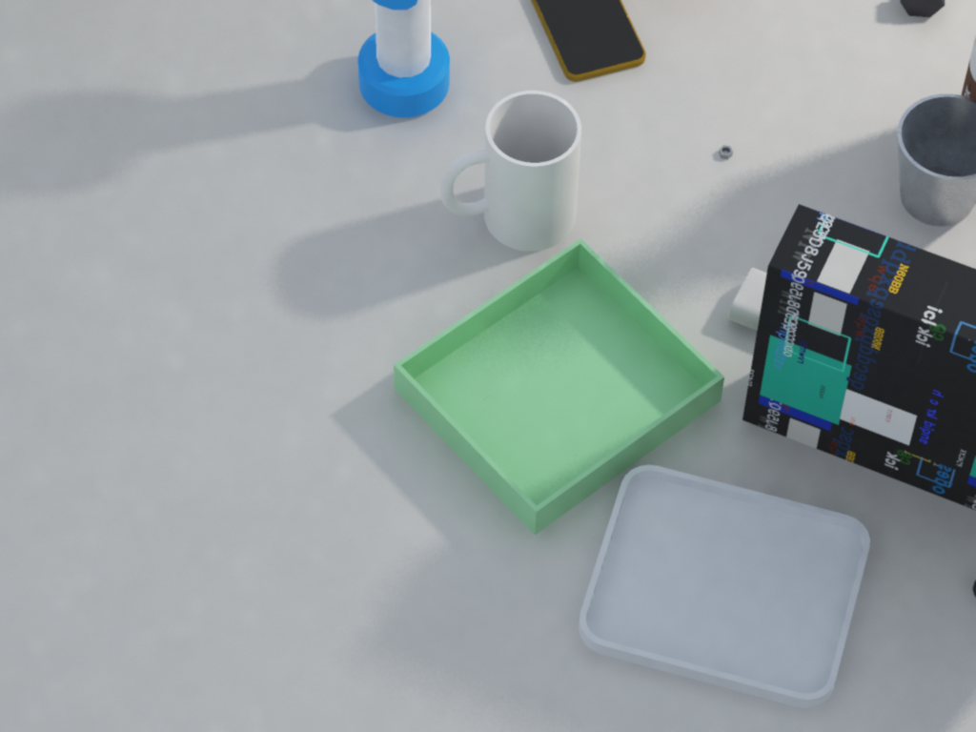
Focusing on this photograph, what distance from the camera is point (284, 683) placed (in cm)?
193.5

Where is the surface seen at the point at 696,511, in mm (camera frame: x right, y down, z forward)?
(149, 104, 2011)

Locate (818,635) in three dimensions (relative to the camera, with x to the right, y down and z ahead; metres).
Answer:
(0.230, 0.188, 1.957)

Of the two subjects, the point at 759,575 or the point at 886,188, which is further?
the point at 886,188

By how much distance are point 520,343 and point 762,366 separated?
7.75 inches

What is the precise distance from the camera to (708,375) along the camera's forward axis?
2.050 metres

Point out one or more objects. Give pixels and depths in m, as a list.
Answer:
- tray (725, 585): 1.978 m
- mug (519, 188): 2.074 m

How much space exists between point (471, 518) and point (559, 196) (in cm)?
25.8

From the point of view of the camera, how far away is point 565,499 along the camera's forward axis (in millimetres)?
1996

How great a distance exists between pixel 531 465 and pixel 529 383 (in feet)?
0.232

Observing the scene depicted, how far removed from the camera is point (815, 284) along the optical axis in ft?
6.189

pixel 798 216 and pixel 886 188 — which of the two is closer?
pixel 798 216

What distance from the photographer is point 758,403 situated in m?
2.030

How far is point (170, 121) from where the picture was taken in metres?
2.203

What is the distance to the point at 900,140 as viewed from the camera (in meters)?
2.107

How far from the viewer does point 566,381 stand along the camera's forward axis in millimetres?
2071

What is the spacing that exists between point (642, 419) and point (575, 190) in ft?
0.614

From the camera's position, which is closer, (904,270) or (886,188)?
(904,270)
